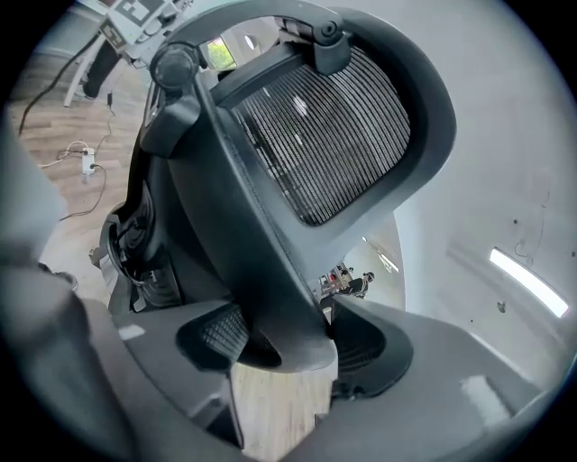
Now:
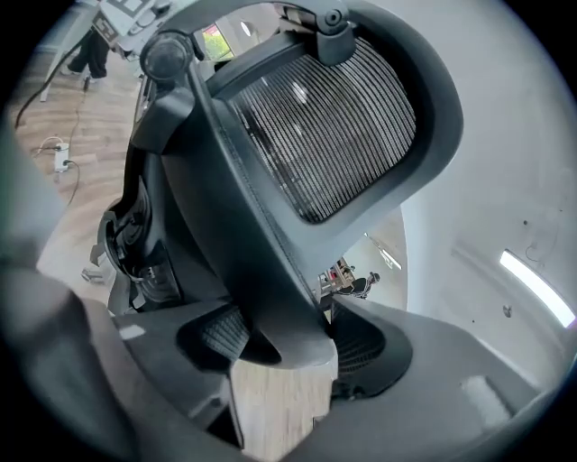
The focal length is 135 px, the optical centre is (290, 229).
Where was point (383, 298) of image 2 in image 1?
[382, 298]
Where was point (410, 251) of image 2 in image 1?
[405, 253]
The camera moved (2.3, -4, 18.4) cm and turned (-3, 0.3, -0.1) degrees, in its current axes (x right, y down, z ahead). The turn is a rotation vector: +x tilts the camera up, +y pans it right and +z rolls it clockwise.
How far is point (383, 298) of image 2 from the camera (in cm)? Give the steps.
Same point in image 1: (382, 298)
Lens distortion: too large to triangulate
Estimated depth ≈ 342.4 cm
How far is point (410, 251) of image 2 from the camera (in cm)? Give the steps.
Same point in image 1: (405, 253)
Lens distortion: too large to triangulate
Estimated depth ≈ 180.3 cm
